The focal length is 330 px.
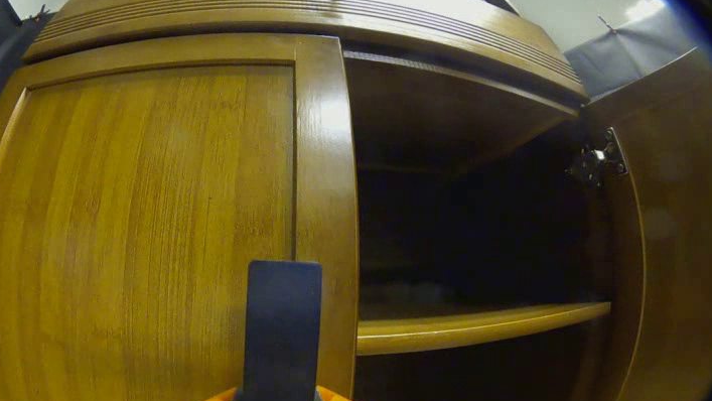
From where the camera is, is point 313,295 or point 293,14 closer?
point 313,295

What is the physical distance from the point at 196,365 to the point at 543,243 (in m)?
0.412

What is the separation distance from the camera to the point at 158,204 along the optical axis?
147mm

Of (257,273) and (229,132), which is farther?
(229,132)

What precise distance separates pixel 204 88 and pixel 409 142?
0.915 feet

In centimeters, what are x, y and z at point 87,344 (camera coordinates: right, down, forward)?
(-14.2, 8.8, 11.2)

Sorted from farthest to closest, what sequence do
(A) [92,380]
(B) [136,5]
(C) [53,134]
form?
(B) [136,5] > (C) [53,134] > (A) [92,380]

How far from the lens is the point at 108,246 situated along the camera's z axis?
0.436 ft

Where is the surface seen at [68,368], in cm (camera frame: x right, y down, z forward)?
(-15.6, 10.7, 10.3)

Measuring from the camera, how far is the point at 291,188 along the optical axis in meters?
0.167

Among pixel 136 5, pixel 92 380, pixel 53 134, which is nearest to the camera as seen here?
pixel 92 380

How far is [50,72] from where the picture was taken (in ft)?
0.476

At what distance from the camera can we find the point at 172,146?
0.158m

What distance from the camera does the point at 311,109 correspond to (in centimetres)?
18.3

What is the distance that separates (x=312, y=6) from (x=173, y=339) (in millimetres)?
280

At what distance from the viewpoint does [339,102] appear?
0.621ft

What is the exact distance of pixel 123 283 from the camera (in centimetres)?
13.0

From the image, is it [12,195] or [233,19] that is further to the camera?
[233,19]

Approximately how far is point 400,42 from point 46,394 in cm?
37.7

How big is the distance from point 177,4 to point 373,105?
0.206 m

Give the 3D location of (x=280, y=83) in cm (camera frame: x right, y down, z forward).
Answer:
(-4.2, -8.4, 18.5)

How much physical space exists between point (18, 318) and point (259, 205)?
0.175 metres

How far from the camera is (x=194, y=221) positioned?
0.150 m
